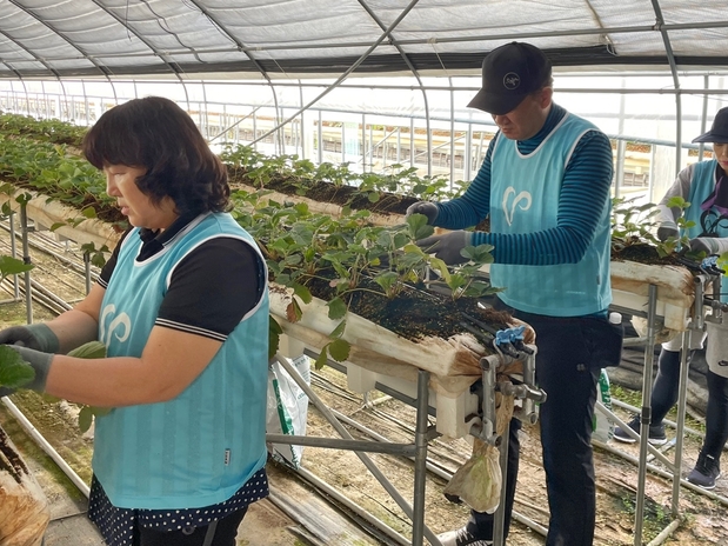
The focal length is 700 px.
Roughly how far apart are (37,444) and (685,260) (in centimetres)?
310

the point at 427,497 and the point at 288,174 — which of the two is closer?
the point at 427,497

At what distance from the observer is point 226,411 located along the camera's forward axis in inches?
51.3

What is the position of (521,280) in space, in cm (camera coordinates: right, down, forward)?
(49, 2, 214)

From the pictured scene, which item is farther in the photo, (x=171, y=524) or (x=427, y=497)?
(x=427, y=497)

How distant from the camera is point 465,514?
2.94 m

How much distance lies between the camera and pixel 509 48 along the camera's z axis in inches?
76.4

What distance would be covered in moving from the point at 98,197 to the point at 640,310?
7.98 feet

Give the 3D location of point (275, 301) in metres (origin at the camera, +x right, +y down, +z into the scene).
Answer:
(-0.26, 0.08, 2.06)

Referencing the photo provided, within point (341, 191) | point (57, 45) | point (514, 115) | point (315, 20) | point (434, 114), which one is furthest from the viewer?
point (57, 45)

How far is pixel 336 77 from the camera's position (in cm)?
712

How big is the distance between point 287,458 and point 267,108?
337 inches

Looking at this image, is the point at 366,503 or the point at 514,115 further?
the point at 366,503

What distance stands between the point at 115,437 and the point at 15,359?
0.26 metres

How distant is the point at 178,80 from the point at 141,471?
1020 centimetres

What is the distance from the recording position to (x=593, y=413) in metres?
2.10

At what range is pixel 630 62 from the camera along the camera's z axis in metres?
4.27

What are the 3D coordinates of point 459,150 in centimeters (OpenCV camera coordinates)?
(137, -177, 1002)

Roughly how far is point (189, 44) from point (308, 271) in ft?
22.3

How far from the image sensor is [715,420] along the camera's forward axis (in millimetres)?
3162

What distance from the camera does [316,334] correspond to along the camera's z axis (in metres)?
1.98

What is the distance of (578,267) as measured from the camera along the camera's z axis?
6.74 ft

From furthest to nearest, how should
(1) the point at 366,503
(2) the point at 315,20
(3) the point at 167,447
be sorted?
(2) the point at 315,20 → (1) the point at 366,503 → (3) the point at 167,447
